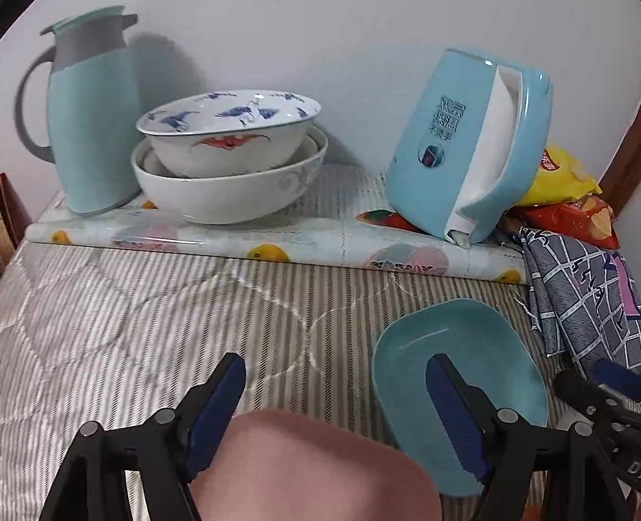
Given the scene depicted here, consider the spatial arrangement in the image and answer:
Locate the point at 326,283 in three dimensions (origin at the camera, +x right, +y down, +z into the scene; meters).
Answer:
(0.005, 0.019, 0.250)

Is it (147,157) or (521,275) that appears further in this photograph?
(521,275)

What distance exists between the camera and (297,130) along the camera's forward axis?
0.735ft

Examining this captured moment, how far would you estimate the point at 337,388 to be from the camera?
190 mm

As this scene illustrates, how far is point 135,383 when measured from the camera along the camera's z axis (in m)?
0.168

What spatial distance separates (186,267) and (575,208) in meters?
0.476

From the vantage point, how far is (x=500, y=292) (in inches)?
10.62

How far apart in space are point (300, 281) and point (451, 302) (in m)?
0.128

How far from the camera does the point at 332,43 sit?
276mm

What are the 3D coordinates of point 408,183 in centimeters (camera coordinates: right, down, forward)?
(9.1, -8.2, 28.6)

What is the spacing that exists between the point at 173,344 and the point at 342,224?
18.6 cm

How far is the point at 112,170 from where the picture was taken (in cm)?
25.3

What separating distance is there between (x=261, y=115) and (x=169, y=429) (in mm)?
336

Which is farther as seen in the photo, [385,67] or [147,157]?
[385,67]

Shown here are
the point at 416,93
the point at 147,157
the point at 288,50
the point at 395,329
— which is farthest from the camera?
the point at 416,93

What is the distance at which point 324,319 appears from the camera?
0.226 meters

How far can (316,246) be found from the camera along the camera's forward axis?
0.807 feet

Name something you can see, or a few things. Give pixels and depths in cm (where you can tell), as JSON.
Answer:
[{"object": "teal square plate", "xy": [499, 362], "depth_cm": 20.2}, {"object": "pink plate", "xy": [313, 486]}, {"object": "teal thermos jug", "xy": [92, 115]}]
